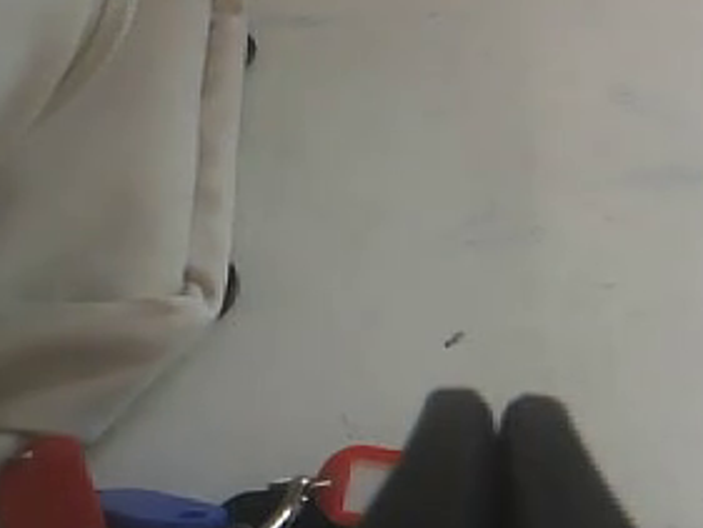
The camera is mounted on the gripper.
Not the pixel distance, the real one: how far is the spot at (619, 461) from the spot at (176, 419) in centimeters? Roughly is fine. 12 cm
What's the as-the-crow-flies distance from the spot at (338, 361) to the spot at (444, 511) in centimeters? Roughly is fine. 26 cm
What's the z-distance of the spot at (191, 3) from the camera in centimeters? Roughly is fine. 46 cm
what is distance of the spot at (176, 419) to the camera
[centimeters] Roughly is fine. 34 cm
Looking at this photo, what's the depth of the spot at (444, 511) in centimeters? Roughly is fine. 9 cm
